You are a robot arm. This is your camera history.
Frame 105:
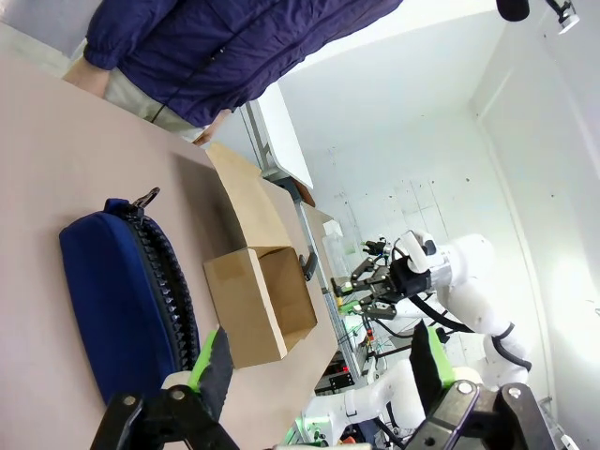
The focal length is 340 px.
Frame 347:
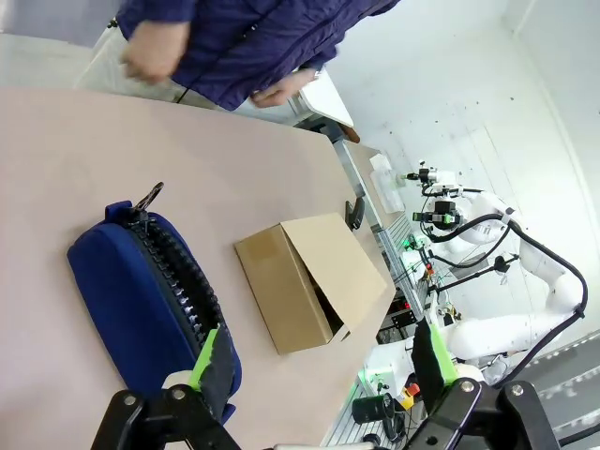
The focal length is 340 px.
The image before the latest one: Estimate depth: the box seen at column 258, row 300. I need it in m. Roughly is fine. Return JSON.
{"estimate_m": 0.5}
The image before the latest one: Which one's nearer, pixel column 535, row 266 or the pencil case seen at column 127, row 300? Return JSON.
{"estimate": "pencil case seen at column 127, row 300"}
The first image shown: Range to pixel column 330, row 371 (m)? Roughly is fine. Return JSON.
{"estimate_m": 2.2}
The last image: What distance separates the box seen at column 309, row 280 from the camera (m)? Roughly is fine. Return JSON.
{"estimate_m": 0.5}
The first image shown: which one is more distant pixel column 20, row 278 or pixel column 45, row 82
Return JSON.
{"estimate": "pixel column 45, row 82"}
